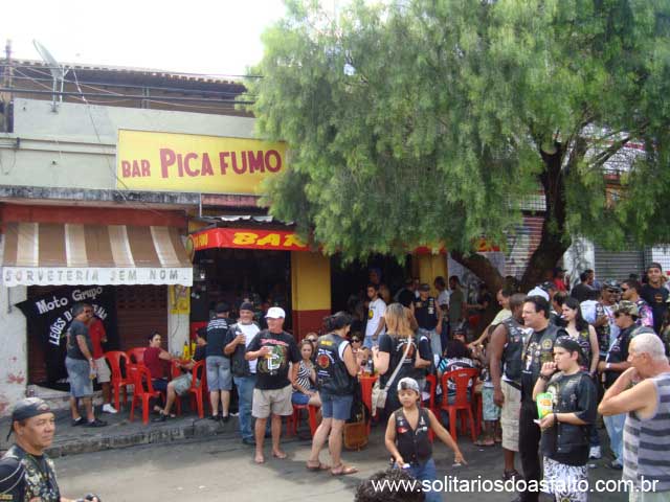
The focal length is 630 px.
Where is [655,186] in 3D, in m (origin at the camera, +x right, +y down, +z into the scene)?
(4.36, -0.88, 8.53)

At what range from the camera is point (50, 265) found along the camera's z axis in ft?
31.2

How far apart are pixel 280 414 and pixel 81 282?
406 centimetres

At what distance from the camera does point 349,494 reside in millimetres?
6273

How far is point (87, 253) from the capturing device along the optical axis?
1012 centimetres

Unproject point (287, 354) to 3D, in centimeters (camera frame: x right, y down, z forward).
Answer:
(-57, 123, 746)

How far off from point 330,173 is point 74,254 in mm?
4326

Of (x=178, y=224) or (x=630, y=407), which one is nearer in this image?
(x=630, y=407)

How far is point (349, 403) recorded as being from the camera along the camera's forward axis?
677cm

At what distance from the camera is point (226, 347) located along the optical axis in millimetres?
8445

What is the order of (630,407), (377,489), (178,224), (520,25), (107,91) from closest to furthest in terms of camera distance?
(377,489) → (630,407) → (520,25) → (178,224) → (107,91)

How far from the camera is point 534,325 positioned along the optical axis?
5.42 m

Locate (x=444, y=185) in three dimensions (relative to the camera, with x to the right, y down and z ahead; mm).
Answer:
(1456, -871, 8352)

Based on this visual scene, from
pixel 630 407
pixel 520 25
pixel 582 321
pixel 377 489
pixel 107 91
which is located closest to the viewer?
pixel 377 489

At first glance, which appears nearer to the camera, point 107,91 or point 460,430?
point 460,430

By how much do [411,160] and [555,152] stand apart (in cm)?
238

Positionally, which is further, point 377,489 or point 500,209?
point 500,209

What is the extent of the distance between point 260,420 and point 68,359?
3.31 metres

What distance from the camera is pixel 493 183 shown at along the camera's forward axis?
812 cm

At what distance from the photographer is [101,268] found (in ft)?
31.8

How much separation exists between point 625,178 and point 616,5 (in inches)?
94.5

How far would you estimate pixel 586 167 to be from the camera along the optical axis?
28.8 feet

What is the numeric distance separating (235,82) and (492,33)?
757 centimetres
